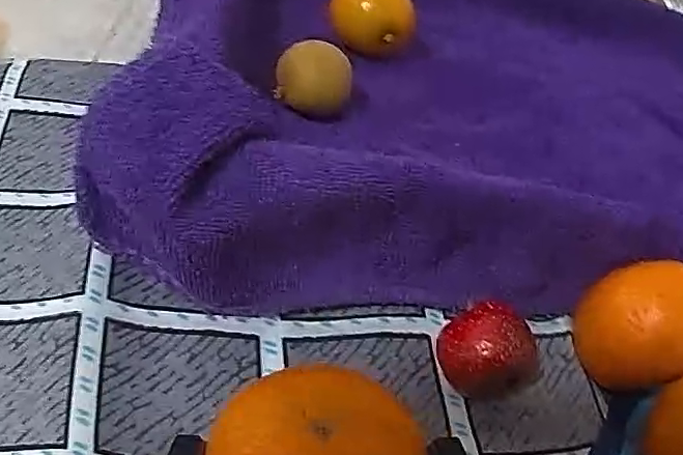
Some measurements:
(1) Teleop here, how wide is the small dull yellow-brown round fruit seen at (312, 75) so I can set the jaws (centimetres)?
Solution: About 2.4 centimetres, judging by the image.
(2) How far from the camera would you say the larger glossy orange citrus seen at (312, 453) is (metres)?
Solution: The depth is 0.099 metres.
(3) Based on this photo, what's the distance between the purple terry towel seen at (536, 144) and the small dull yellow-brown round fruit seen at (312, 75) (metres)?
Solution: It's about 0.085 metres.
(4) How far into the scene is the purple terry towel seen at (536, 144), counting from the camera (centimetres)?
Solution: Roughly 21.6 centimetres.
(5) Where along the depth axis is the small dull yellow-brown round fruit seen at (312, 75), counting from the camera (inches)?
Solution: Its depth is about 7.5 inches.
